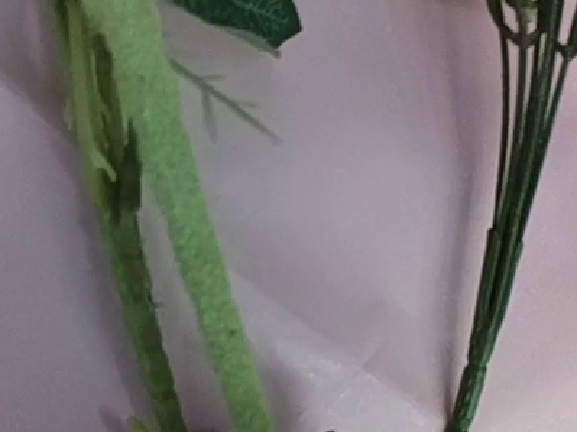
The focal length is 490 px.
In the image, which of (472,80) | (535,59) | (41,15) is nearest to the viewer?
(41,15)

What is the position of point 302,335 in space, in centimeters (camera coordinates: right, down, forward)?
(0.3, 2.6, 10.3)

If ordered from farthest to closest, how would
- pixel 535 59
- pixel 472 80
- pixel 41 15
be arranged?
pixel 472 80
pixel 535 59
pixel 41 15

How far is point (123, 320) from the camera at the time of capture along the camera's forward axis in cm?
8.7

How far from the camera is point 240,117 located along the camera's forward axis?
0.326 ft

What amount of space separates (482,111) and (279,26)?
0.067 metres

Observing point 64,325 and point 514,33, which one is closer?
point 64,325

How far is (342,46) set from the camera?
0.112 metres

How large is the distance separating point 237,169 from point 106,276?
0.034 m

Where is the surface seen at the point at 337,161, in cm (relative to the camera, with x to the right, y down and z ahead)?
(1.1, -1.2, 10.9)

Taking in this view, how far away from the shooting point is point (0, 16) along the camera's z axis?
78mm

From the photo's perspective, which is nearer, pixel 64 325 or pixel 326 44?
pixel 64 325

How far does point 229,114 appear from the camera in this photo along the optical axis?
0.098m

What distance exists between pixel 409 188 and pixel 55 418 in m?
0.094

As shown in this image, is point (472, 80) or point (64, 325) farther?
point (472, 80)

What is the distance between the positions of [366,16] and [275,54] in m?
0.029

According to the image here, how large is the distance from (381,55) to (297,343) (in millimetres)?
71

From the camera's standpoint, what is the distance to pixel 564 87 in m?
0.152

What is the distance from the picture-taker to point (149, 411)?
0.289ft

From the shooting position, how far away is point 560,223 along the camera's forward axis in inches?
5.80

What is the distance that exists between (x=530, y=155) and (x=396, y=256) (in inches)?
1.62

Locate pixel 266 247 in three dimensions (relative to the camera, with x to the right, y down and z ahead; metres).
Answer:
(-0.004, 0.007, 0.101)

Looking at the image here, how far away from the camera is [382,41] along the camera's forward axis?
4.61 inches
